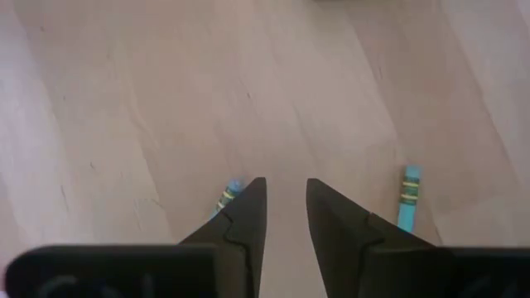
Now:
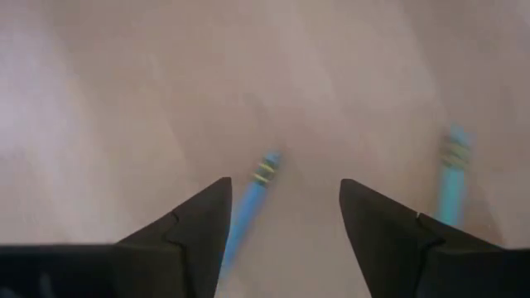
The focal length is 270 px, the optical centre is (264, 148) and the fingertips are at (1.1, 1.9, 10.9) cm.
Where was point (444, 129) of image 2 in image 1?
[400, 167]
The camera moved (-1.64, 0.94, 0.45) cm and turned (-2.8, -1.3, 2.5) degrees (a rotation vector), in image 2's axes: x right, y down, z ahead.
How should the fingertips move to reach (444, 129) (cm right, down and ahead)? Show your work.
Same point in image 1: (400, 167)
Lens distortion: small
Corrected for the turn = (400, 167) rotated by (2.8, 1.3, -2.5) degrees = (408, 148)
Parallax in x = 408 - 444 = -36 px
Pixels from centre = 408 - 264 = 144 px
Depth = (focal length · move right - pixels from centre · move ahead) / parallax = (270 · (-1.64) - 144 · 0.45) / (-36) = (-442.8 - 64.8) / (-36) = -507.6 / (-36) = 14.1 cm
Right of the camera = (x - centre x) · depth / focal length = (444 - 264) · 14.1 / 270 = 9.4 cm
Down from the camera = (y - centre y) · depth / focal length = (129 - 148) · 14.1 / 270 = -1.0 cm
From the fingertips = (right, down, depth) - fingertips = (9.4, -1.0, 14.1) - (1.1, 1.9, 10.9) = (8.3, -2.9, 3.2) cm
Between the fingers? no
